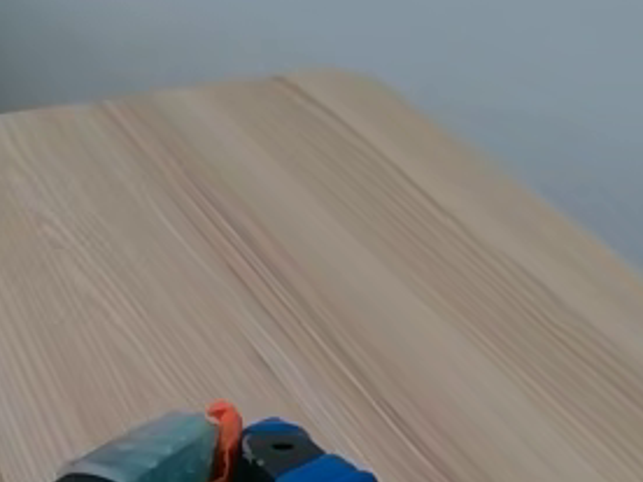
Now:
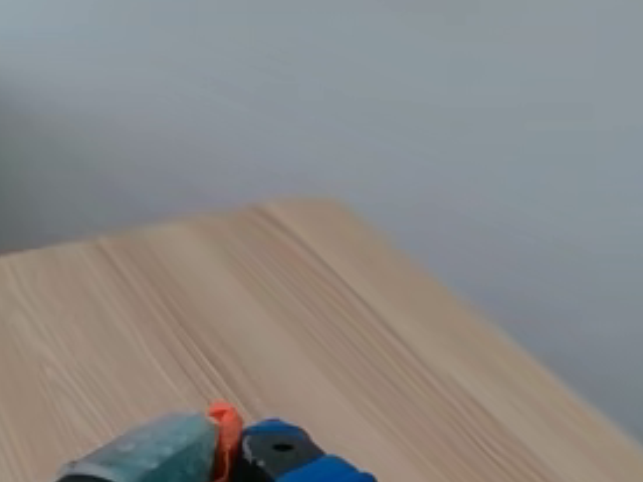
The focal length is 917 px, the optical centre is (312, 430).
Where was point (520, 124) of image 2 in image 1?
[566, 4]
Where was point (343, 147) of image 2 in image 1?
[370, 31]
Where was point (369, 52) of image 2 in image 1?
out of view
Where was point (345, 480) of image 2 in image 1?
on the gripper
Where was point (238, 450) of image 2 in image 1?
on the gripper
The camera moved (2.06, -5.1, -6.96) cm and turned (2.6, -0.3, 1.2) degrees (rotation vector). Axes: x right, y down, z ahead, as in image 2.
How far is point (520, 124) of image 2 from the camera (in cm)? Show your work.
Same point in image 1: (566, 4)
Lens distortion: too large to triangulate
Depth by eye ≈ 93.9 cm
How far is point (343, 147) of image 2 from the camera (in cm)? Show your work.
Same point in image 1: (370, 31)
Lens distortion: small
Corrected for the turn = (370, 31) rotated by (-2.6, 0.3, -1.2) degrees = (366, 78)
Shift in y = 78 - 147 = -69 px
Pixels from centre = 78 - 430 = -352 px
Depth = (focal length * move down - pixels from centre * move ahead) / shift = (917 * (-5.1) - (-352) * (-6.96)) / (-69) = (-4676.7 - 2449.92) / (-69) = -7126.62 / (-69) = 103.3 cm
